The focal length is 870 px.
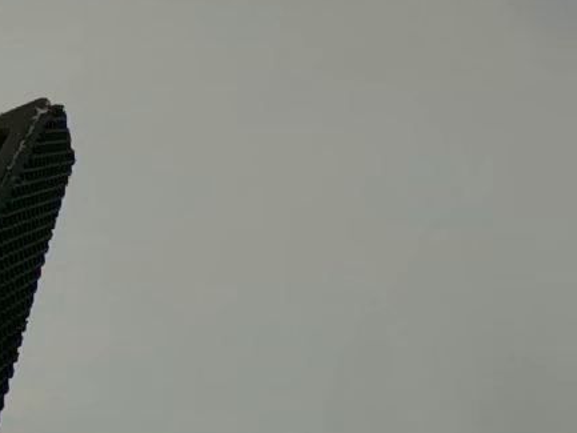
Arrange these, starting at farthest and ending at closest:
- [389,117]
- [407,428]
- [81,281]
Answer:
[389,117], [81,281], [407,428]

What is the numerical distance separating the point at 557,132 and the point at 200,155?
14.3 cm

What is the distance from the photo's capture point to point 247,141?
34.3 cm

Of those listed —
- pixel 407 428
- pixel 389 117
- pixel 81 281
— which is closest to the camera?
pixel 407 428

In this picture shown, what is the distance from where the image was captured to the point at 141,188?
323 millimetres

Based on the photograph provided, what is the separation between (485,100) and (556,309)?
115 millimetres

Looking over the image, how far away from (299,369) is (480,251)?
0.261ft

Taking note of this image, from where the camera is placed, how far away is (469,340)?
26.9 cm

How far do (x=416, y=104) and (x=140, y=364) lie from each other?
16.4 centimetres

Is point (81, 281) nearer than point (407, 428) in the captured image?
No

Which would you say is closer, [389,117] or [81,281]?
[81,281]

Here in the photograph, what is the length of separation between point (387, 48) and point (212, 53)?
7.9 cm

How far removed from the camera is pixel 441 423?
0.247 m

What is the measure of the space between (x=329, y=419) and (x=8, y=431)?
0.089 metres

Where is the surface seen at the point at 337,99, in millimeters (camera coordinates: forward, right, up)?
(364, 21, 50)

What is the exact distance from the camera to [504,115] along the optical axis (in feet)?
1.164

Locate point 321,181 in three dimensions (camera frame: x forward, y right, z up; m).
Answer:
(0.324, 0.013, 0.013)

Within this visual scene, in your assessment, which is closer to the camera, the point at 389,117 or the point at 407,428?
the point at 407,428

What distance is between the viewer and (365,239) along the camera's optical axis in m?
0.301

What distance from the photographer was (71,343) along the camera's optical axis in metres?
0.271

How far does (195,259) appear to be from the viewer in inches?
11.65

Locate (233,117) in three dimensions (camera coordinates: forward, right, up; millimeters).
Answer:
(355, -22, 41)

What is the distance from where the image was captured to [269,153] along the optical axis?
1.105ft
